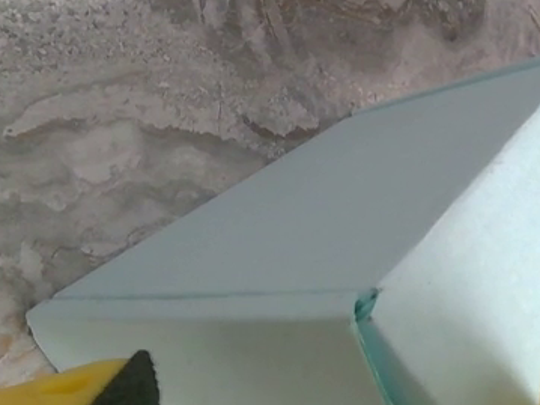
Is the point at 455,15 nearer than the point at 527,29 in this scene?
Yes

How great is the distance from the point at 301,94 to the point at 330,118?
18mm

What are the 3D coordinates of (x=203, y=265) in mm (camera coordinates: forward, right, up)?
(128, -14, -13)

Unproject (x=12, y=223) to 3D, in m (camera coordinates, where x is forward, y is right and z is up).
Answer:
(0.154, -0.063, -0.005)

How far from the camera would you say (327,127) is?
243 mm

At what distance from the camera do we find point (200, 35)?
0.669 feet

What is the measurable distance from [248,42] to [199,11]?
0.076ft

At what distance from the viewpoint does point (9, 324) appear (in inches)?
5.93

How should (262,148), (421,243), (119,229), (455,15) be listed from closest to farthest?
(421,243), (119,229), (262,148), (455,15)

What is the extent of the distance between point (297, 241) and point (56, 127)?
84 mm

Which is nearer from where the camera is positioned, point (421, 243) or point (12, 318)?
point (421, 243)

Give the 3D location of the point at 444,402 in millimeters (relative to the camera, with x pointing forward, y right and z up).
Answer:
(83, 25, -28)

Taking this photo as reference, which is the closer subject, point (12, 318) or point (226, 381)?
point (226, 381)

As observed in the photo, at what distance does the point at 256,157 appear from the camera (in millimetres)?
213

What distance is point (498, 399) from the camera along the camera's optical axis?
3.50 inches

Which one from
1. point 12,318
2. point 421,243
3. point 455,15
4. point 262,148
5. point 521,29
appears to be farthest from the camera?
point 521,29

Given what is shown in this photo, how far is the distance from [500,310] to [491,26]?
327 mm

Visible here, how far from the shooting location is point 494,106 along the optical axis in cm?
15.6

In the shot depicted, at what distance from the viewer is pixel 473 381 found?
0.087 meters

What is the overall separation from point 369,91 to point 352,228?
16.9cm

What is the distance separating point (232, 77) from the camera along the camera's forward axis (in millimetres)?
211

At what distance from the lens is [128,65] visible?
0.183 m

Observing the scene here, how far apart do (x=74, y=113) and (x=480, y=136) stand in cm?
11.0
